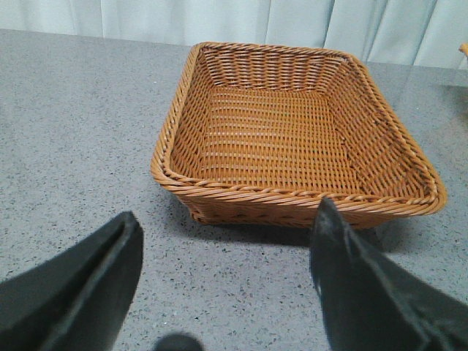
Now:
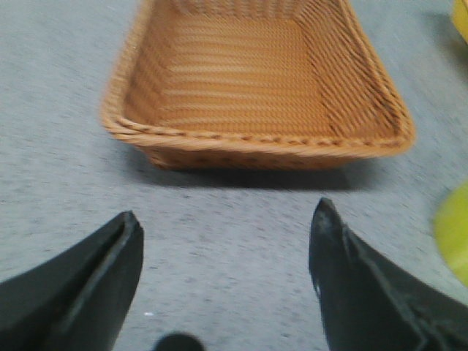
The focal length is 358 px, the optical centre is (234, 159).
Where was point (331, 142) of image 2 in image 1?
[363, 199]
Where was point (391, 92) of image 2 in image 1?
[418, 155]
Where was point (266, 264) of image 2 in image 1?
[306, 320]
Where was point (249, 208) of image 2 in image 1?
[286, 264]
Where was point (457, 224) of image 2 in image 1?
out of view
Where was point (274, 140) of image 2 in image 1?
[309, 195]
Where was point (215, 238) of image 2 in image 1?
[254, 292]
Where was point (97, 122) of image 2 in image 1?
[142, 179]
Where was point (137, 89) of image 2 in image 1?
[182, 149]
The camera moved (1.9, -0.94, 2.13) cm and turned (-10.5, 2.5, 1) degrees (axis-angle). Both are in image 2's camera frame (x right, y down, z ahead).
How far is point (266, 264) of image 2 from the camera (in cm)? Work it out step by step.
Match in image 1: (306, 320)
Lens distortion: small
Without the rotation = (306, 320) rotated by (10.5, -2.5, -1) degrees = (288, 244)
Parallax in x = 288 − 266 = 22 px
Pixels from centre = 288 − 234 = 54 px
Depth = (focal length × move right − pixels from centre × move ahead) ÷ parallax = (358 × 1.9 − 54 × 2.13) ÷ 22 = (680.2 − 115.02) ÷ 22 = 565.18 ÷ 22 = 25.7 cm
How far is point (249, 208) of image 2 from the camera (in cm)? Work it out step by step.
Match in image 1: (286, 264)
Lens distortion: small
Without the rotation = (286, 264) rotated by (10.5, -2.5, -1) degrees = (270, 195)
Parallax in x = 270 − 249 = 21 px
Pixels from centre = 270 − 234 = 36 px
Depth = (focal length × move right − pixels from centre × move ahead) ÷ parallax = (358 × 1.9 − 36 × 2.13) ÷ 21 = (680.2 − 76.68) ÷ 21 = 603.52 ÷ 21 = 28.7 cm
